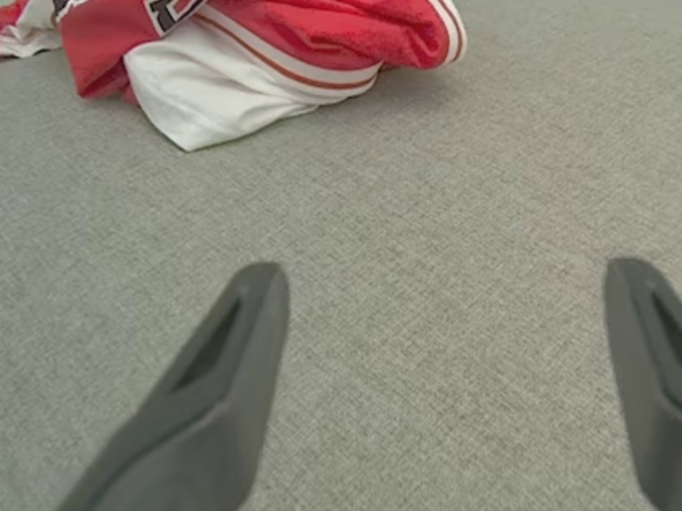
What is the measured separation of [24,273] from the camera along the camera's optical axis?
313 mm

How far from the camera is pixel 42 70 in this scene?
444 millimetres

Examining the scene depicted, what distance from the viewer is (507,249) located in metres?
0.284

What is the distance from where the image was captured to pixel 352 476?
0.749 ft

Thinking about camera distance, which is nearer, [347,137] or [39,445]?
[39,445]

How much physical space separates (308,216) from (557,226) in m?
0.095

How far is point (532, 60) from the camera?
39.2cm

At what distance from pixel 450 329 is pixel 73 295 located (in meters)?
0.139

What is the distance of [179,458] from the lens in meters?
0.079

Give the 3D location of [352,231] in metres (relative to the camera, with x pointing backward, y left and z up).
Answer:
(-0.302, -0.005, 0.009)

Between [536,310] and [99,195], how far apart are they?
18.8 centimetres

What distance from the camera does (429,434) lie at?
233mm

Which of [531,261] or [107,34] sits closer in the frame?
[531,261]

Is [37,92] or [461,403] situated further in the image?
[37,92]

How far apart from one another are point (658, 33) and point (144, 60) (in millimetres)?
270

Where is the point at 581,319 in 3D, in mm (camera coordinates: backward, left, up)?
(-255, -79, -21)

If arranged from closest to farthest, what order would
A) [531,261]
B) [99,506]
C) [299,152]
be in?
[99,506]
[531,261]
[299,152]

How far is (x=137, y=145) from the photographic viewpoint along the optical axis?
364 mm

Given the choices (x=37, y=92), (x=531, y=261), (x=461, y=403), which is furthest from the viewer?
(x=37, y=92)

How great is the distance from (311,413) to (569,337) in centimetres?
8.4

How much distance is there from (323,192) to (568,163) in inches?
3.97

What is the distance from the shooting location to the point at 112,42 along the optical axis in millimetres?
363

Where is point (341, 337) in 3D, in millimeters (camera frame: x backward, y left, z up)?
(-264, -1, -27)
